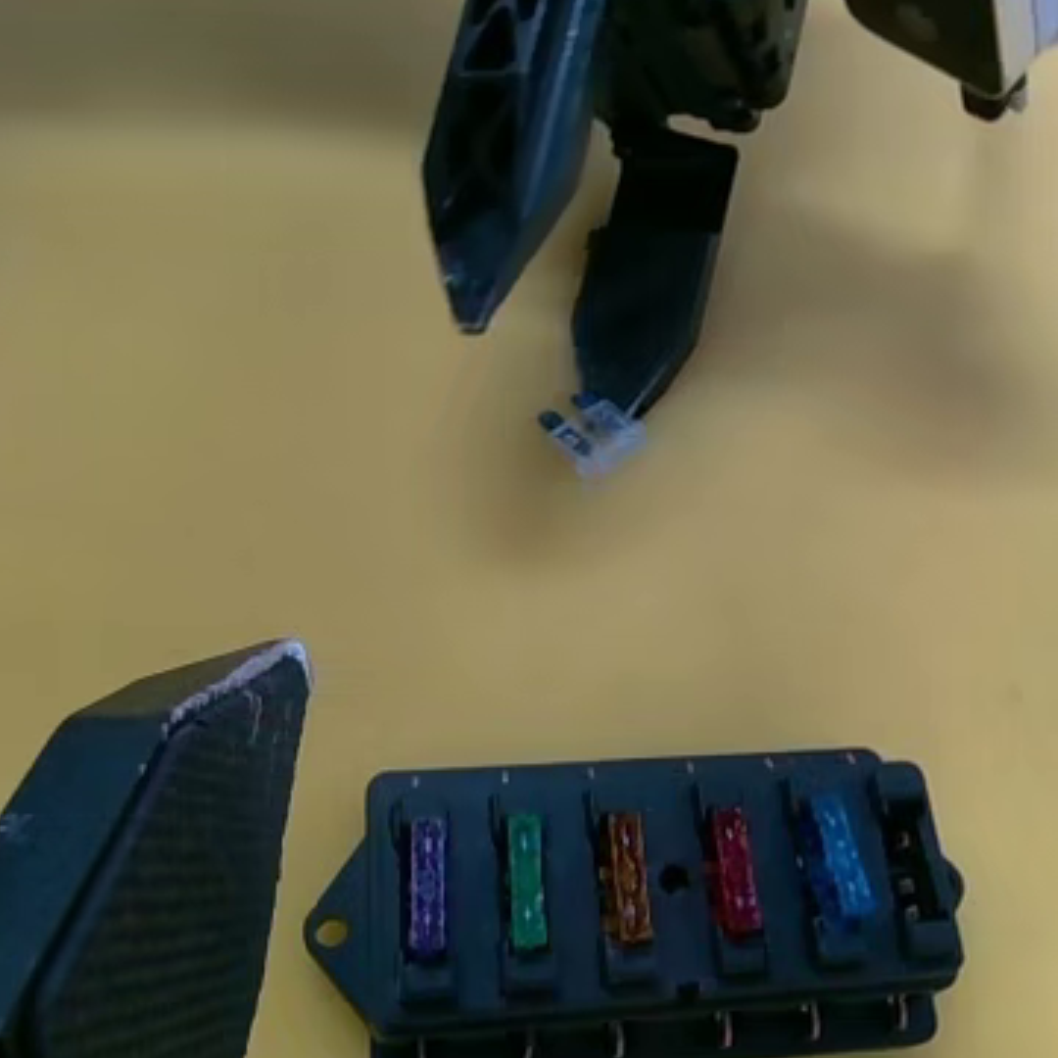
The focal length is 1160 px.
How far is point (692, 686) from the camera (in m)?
0.217
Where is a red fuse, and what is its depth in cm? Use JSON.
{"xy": [733, 865], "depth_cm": 18.2}
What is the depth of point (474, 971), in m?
0.173
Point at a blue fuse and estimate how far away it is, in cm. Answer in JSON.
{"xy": [844, 894], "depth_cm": 18.0}
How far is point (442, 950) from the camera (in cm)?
17.1
